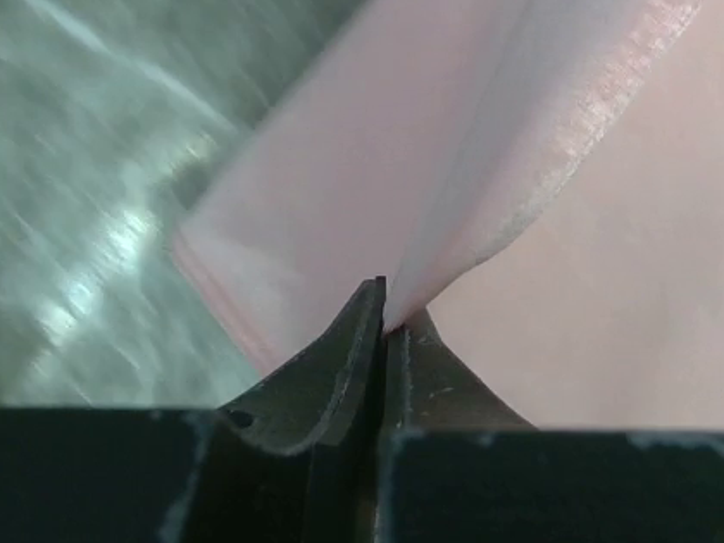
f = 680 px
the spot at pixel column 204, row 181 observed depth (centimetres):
24
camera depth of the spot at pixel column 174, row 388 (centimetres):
25
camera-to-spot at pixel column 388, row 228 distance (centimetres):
25
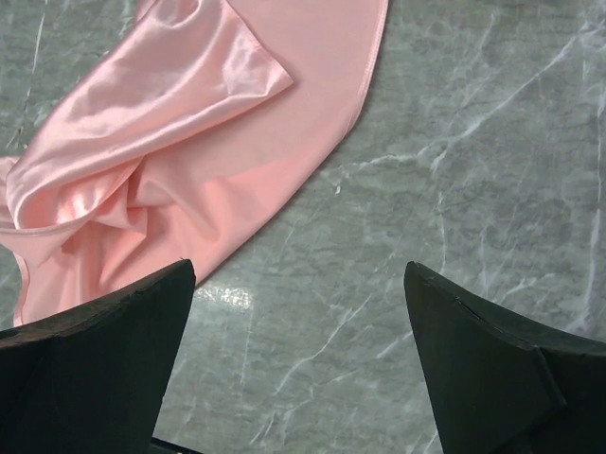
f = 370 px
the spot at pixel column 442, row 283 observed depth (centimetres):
12
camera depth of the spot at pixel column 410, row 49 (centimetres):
33
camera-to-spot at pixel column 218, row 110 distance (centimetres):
33
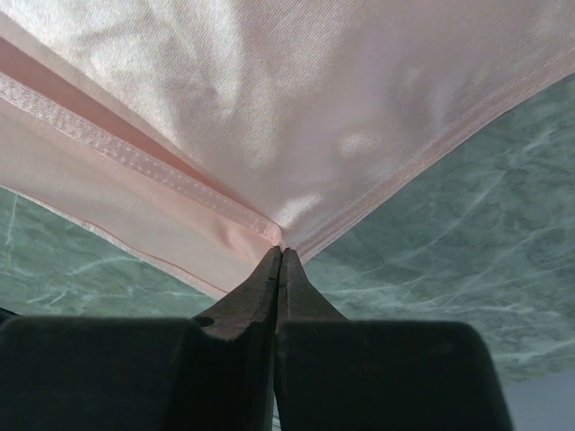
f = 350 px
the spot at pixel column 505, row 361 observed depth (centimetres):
22
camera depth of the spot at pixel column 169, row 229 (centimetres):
16
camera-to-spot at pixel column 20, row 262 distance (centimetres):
20
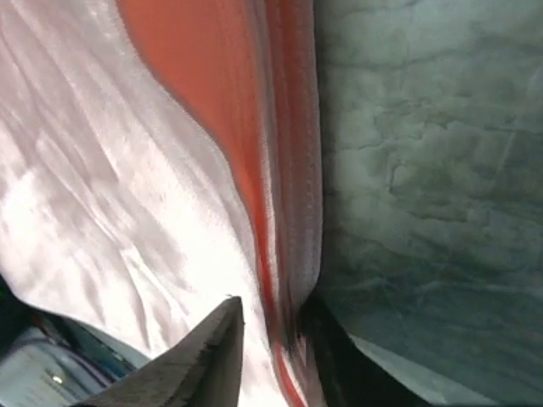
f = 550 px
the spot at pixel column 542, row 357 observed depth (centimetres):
10
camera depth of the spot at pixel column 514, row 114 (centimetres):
7
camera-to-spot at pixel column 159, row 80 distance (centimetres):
13
